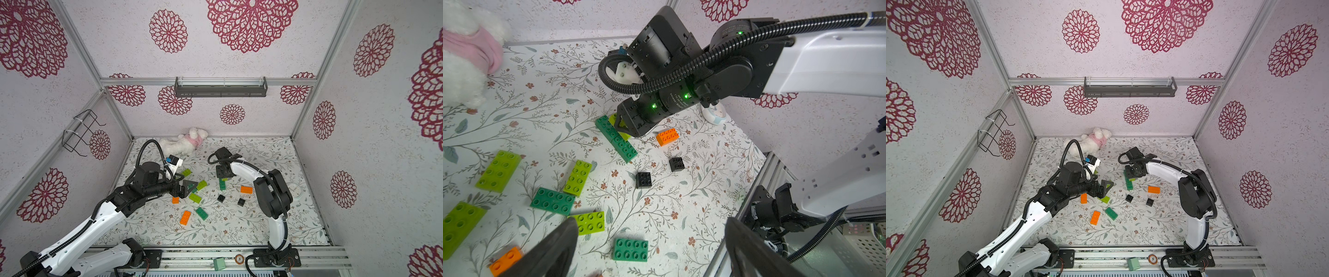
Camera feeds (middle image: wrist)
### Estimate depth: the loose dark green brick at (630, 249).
29.1 cm.

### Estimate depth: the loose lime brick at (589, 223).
28.5 cm.

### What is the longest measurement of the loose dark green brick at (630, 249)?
6.8 cm.

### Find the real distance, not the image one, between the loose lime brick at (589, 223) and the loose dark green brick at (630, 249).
8.9 cm.

